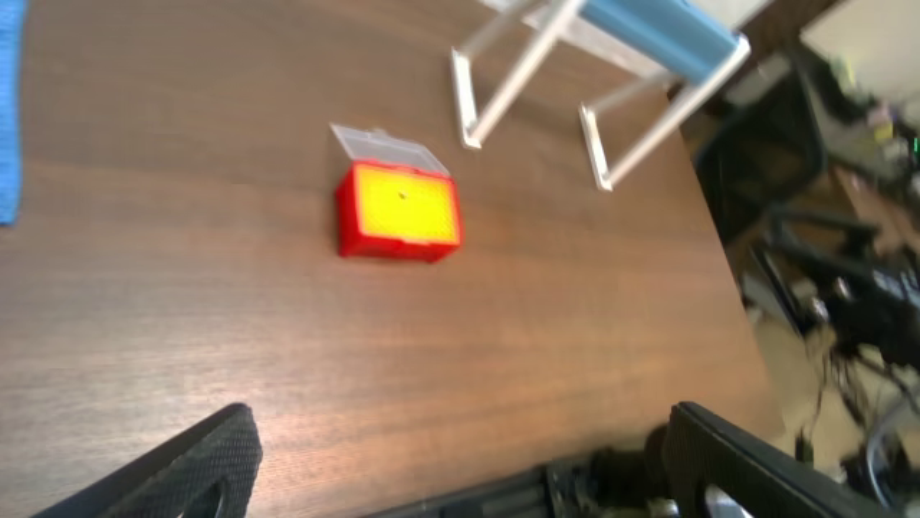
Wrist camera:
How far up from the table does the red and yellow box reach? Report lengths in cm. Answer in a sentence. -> The red and yellow box rises 5.8 centimetres from the table.
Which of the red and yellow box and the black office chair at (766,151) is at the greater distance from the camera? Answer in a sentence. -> Between the black office chair at (766,151) and the red and yellow box, the one that lies farther from the camera is the black office chair.
